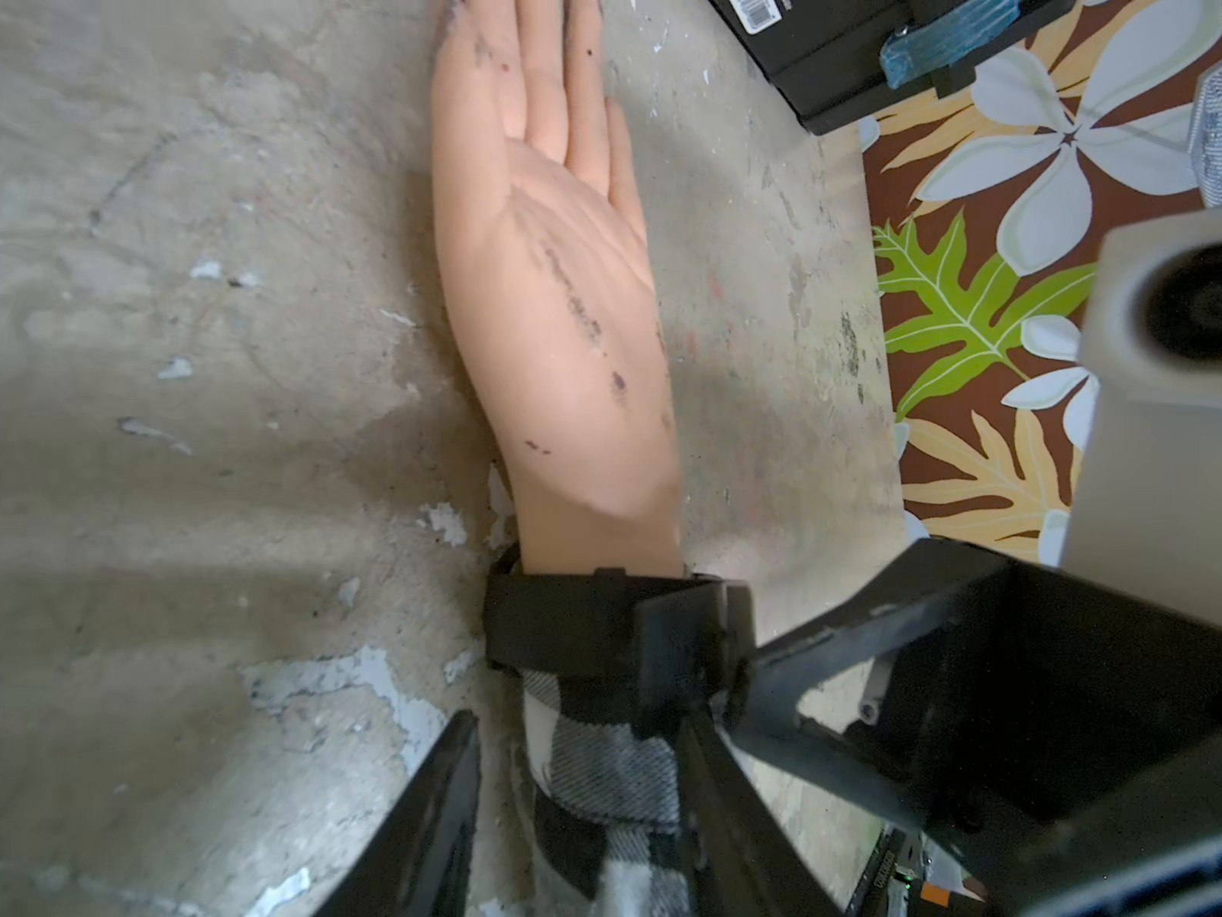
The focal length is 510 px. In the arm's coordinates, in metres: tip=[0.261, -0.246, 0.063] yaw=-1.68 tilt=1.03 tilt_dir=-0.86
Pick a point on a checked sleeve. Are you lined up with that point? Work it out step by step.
Checked sleeve: at (609, 778)
Spot straight below the gripper: (427, 696)
Error right in the picture: about 0.018 m
Error up in the picture: about -0.012 m
Picture right, in the arm's axes = (cos(yaw), sin(yaw)) = (cos(-1.68), sin(-1.68)) = (-0.109, -0.994)
Picture up, in the arm's axes = (-sin(yaw), cos(yaw)) = (0.994, -0.109)
Move = error right * picture right + error up * picture up = 0.018 * (-0.109, -0.994) + (-0.012) * (0.994, -0.109) = (-0.014, -0.017) m
New position = tip + move = (0.261, -0.246) + (-0.014, -0.017) = (0.247, -0.263) m
Distance to move = sqrt((-0.014)^2 + (-0.017)^2) = 0.022 m
Lined up (within 0.02 m)? 0.022 >= 0.02, so no
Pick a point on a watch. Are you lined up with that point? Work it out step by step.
Watch: at (564, 628)
Spot straight below the gripper: (427, 696)
Error right in the picture: about 0.010 m
Error up in the picture: about 0.017 m
Picture right, in the arm's axes = (cos(yaw), sin(yaw)) = (cos(-1.68), sin(-1.68)) = (-0.109, -0.994)
Picture up, in the arm's axes = (-sin(yaw), cos(yaw)) = (0.994, -0.109)
Move = error right * picture right + error up * picture up = 0.010 * (-0.109, -0.994) + 0.017 * (0.994, -0.109) = (0.016, -0.012) m
New position = tip + move = (0.261, -0.246) + (0.016, -0.012) = (0.277, -0.258) m
Distance to move = sqrt(0.016^2 + (-0.012)^2) = 0.02000 m
Lined up (within 0.02 m)? 0.02000 >= 0.02, so no
